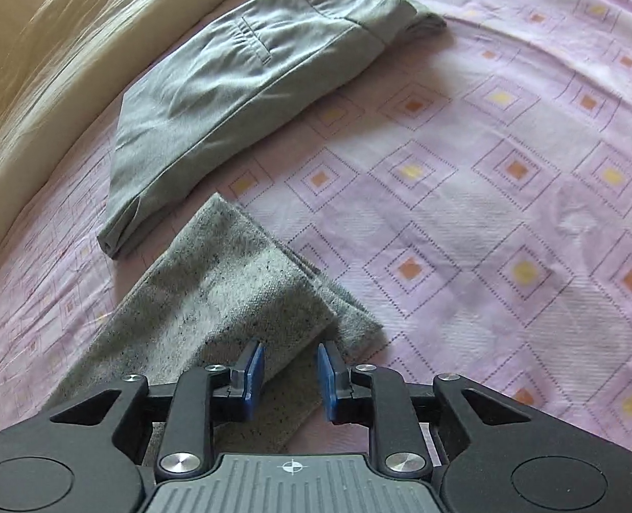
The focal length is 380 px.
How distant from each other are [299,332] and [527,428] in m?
0.11

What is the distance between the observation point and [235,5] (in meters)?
0.44

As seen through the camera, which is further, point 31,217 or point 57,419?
point 31,217

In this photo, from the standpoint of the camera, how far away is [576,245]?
0.15m

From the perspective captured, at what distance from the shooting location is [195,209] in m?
0.27

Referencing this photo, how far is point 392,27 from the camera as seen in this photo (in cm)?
23.1

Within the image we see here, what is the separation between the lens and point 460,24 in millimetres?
250

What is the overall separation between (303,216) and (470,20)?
21.3 centimetres

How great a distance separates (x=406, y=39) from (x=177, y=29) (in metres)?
0.36

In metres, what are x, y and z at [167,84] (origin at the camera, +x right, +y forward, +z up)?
(-0.146, 0.336, 0.174)

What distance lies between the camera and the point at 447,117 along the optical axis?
0.707 ft

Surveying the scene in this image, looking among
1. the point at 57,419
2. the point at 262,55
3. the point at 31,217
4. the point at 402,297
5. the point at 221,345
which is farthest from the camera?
the point at 31,217

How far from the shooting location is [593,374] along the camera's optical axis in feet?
0.43

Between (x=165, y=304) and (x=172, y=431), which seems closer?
(x=172, y=431)

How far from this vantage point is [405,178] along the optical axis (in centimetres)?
20.9

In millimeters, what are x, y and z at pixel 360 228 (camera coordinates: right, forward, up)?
(24, 209, 15)

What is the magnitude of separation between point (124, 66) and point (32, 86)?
1.360ft

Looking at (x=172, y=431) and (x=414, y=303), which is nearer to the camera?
(x=172, y=431)

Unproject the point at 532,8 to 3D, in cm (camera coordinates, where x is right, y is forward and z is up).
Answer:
(18.3, 23.1, 20.5)

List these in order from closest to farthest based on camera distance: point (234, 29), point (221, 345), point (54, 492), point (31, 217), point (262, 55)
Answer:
point (54, 492) < point (221, 345) < point (262, 55) < point (234, 29) < point (31, 217)

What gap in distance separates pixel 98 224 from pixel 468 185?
0.33 metres

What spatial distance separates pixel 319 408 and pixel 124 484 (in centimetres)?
12.3

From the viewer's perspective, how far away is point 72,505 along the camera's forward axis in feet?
0.13
